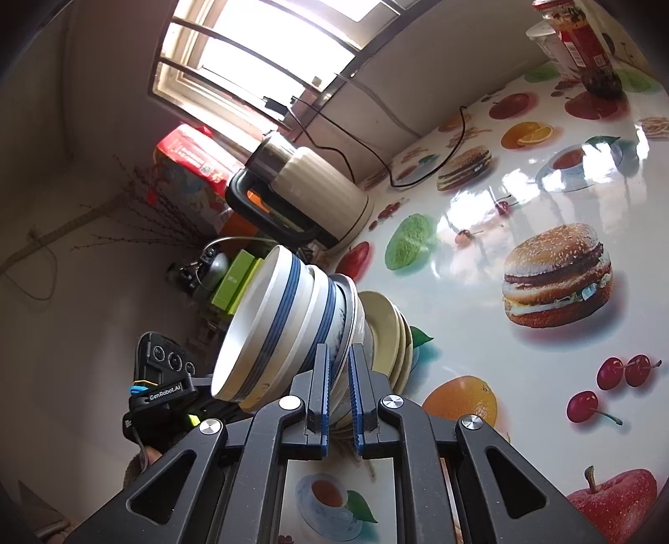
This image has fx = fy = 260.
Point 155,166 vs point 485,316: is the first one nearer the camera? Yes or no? no
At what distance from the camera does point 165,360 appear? 9.4 inches
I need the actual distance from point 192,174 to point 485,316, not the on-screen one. 27.8 inches
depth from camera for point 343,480 7.4 inches
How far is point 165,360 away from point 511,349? 13.1 inches
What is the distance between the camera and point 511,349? 5.6 inches
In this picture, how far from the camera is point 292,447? 2.6 inches
